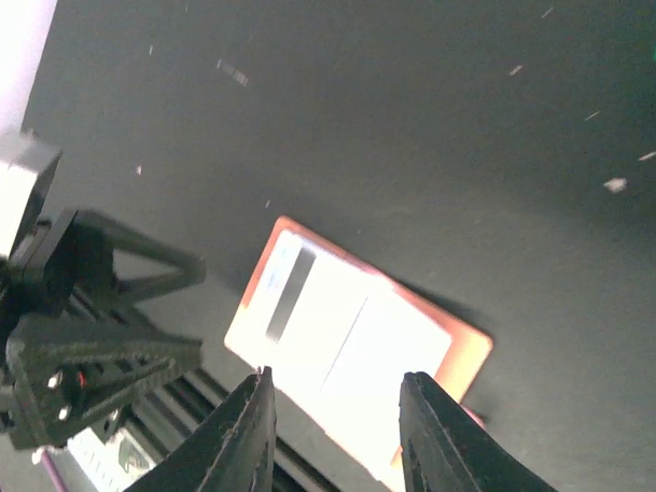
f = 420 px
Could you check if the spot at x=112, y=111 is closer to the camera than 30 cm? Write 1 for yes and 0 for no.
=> 0
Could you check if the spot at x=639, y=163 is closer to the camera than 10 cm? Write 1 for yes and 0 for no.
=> 0
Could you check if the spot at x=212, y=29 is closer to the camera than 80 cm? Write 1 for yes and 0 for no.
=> 1
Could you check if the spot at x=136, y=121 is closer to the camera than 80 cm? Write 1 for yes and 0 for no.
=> 1
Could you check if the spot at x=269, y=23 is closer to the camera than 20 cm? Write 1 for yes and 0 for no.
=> 0
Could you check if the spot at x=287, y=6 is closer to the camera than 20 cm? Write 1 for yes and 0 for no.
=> 0
